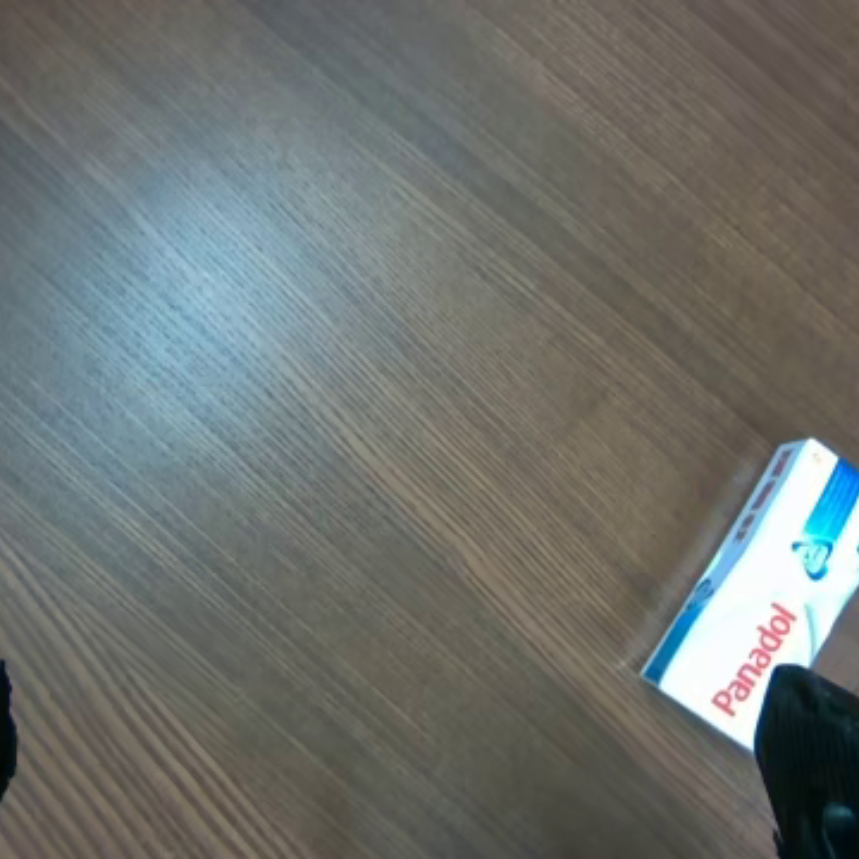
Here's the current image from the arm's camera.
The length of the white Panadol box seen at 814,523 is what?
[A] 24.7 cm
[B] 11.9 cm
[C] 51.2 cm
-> [B] 11.9 cm
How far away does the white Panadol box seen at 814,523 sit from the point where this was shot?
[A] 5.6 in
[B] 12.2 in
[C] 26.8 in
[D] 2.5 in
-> [B] 12.2 in
